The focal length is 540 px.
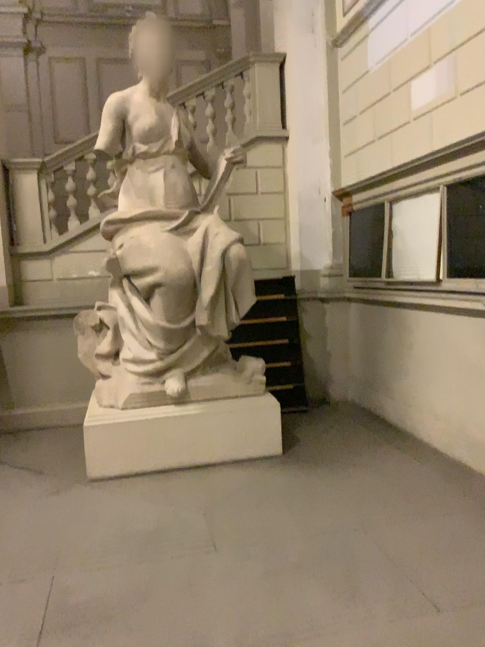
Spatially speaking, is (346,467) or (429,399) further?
(429,399)

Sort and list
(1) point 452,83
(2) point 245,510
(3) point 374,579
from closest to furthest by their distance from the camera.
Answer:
(3) point 374,579
(2) point 245,510
(1) point 452,83

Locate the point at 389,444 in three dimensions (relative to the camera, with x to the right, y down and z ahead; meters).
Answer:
(1.31, 1.14, 4.79)

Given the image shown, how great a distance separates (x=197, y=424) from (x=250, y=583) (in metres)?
1.71

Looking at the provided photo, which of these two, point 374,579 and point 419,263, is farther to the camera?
point 419,263

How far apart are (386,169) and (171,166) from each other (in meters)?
1.95

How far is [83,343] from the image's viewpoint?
16.0 feet

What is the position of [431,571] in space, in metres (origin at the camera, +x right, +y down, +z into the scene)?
(0.98, 1.32, 2.78)

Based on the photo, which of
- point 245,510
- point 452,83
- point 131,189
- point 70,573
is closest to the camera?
point 70,573

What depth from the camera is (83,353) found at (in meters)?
4.88

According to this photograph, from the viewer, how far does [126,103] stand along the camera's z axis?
4.45 m

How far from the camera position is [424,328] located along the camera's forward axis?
4578mm

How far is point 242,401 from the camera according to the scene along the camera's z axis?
14.6 ft

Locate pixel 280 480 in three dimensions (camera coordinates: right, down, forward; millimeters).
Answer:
(296, 1244, 4090)

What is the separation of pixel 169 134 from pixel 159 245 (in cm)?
105

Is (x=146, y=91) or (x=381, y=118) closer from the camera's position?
(x=146, y=91)

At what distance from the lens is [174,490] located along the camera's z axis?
13.1 feet

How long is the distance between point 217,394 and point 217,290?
2.95 ft

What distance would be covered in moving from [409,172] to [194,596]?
11.8 ft

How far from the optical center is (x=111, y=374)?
4.55m

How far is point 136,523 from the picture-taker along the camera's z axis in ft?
11.4

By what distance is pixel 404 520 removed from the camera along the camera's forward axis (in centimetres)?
335

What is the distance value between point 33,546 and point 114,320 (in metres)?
1.93
